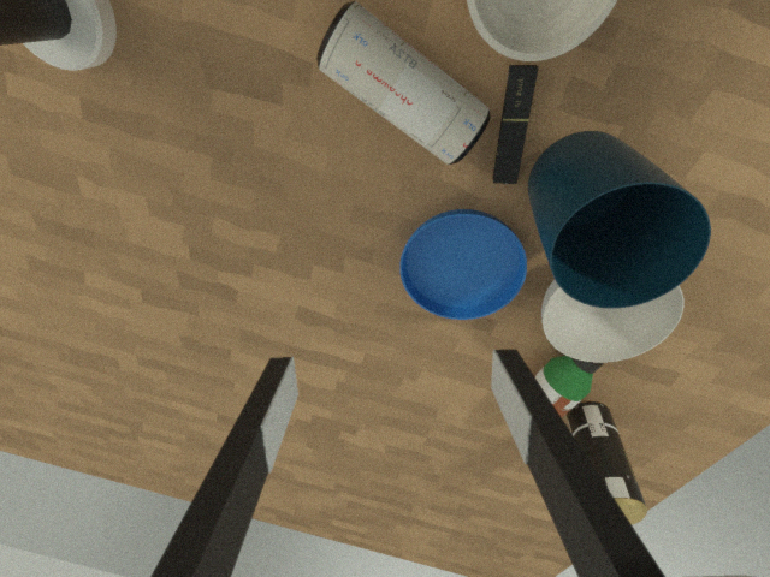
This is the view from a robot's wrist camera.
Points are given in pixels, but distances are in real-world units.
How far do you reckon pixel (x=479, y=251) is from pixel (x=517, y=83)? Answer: 15.8 cm
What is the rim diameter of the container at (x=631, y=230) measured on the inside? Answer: 9.2 cm
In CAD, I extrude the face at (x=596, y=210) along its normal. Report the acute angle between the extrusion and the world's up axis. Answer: 1 deg
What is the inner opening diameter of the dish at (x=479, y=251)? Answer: 12.3 cm
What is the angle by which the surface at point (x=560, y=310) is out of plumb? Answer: 48 deg
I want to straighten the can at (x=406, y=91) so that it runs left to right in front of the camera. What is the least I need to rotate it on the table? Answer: 34 deg
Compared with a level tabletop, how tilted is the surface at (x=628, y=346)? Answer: 80 deg
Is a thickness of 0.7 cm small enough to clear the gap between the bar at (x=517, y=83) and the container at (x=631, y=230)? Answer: Yes
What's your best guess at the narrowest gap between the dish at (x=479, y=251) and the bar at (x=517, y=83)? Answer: 3.0 cm
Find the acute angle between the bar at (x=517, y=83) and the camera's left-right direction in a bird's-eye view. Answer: 90 deg
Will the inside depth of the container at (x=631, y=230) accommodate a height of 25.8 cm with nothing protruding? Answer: No
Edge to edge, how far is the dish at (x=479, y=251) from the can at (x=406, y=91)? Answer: 5.2 cm
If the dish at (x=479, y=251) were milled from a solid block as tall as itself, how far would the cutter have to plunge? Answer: 1.5 cm
